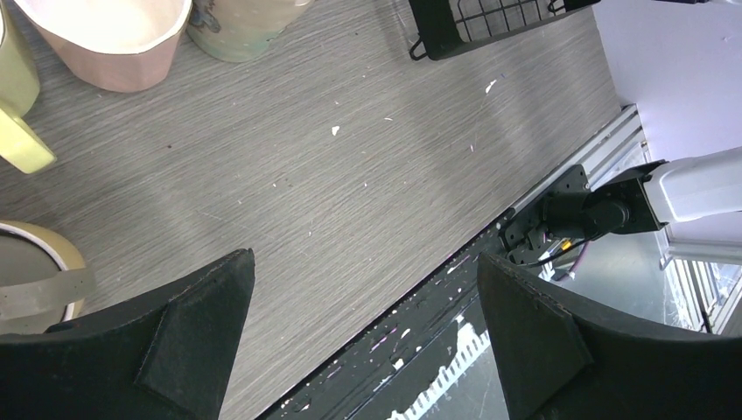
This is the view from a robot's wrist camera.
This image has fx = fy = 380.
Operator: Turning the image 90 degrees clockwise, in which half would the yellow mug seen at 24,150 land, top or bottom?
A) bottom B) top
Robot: B)
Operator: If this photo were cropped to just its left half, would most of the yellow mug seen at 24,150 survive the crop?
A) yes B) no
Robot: A)
